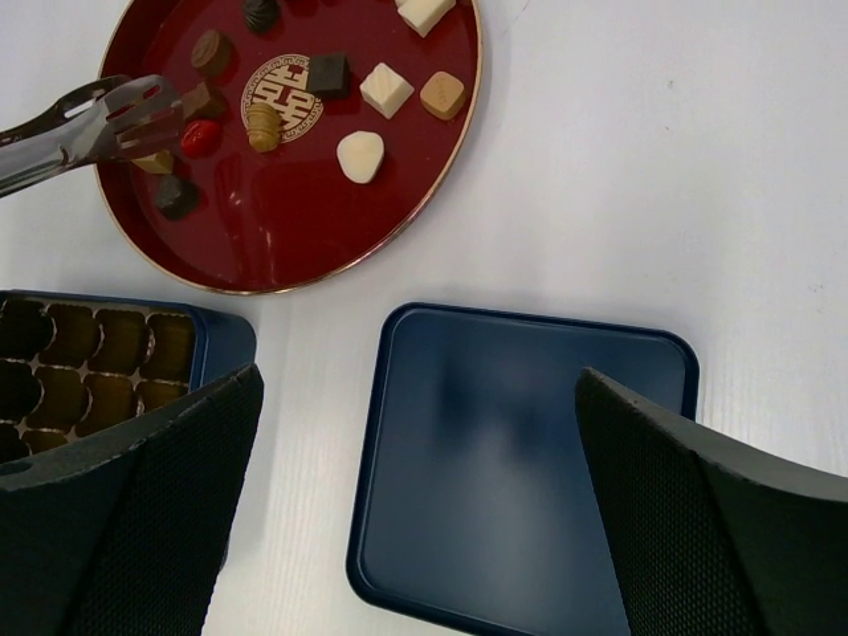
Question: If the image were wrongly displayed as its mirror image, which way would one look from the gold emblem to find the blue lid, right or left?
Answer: Left

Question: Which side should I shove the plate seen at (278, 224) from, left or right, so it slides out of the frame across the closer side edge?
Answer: Right

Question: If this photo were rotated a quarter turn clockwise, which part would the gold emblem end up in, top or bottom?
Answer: Top

